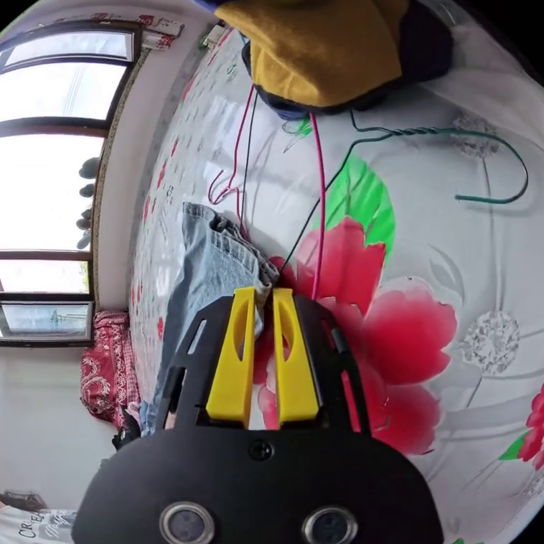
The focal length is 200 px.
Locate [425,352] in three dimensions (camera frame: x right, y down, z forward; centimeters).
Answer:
(8.0, 3.8, 8.1)

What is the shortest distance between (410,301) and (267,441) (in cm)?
9.4

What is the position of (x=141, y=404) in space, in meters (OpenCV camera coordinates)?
(-0.724, 0.725, 0.816)

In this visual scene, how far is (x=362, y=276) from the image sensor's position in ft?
0.376

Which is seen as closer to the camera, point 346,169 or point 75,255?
point 346,169

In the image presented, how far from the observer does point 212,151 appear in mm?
315

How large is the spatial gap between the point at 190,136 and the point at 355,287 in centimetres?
58.1

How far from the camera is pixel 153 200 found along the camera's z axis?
81.4 centimetres

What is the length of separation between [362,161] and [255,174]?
0.124 metres

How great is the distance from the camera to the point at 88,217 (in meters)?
1.213

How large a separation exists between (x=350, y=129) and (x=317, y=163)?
0.123 ft

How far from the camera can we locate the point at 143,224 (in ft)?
3.364

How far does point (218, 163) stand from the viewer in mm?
289

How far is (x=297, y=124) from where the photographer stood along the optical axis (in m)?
0.164

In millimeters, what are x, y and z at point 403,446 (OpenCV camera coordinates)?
(80, 97, 74)

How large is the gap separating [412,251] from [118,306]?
2217 mm

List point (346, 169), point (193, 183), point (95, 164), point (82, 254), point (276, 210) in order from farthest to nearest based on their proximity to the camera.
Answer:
point (82, 254) > point (95, 164) > point (193, 183) > point (276, 210) > point (346, 169)

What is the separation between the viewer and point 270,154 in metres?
0.192

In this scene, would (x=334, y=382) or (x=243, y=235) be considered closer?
(x=334, y=382)

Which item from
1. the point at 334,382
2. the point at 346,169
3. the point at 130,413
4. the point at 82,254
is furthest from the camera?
the point at 82,254

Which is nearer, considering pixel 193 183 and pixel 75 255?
pixel 193 183

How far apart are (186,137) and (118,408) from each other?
179.9 cm

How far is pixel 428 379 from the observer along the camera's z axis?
0.077m
